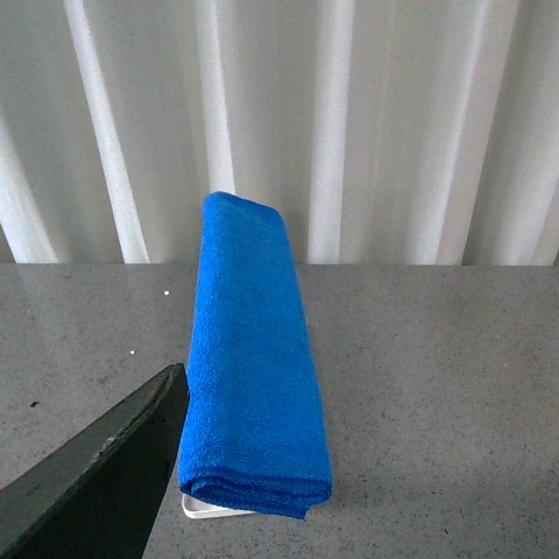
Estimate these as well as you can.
Does the towel fit in 0.06 m of space side to side? Return a boolean.
Answer:
False
